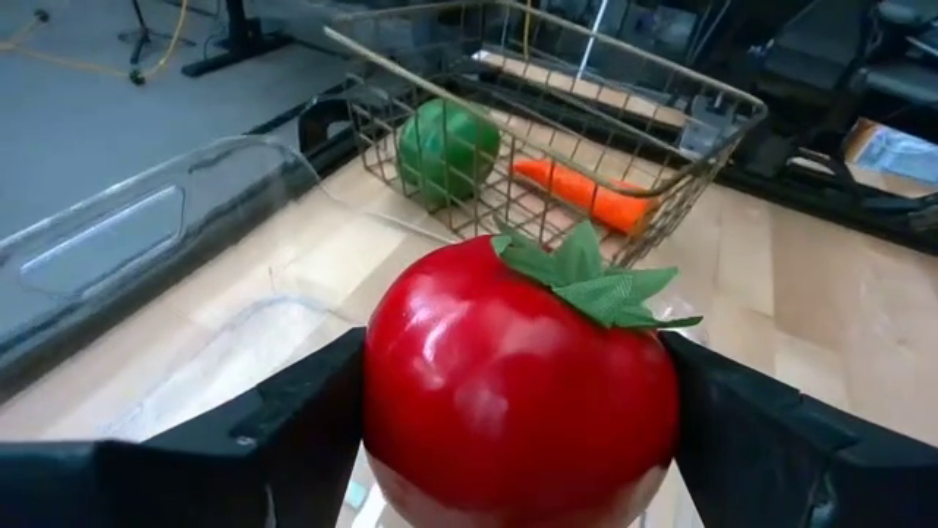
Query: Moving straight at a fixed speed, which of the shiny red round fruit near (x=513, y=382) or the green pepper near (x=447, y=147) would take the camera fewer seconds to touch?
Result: The shiny red round fruit
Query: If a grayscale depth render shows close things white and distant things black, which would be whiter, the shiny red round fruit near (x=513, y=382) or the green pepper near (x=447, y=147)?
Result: The shiny red round fruit
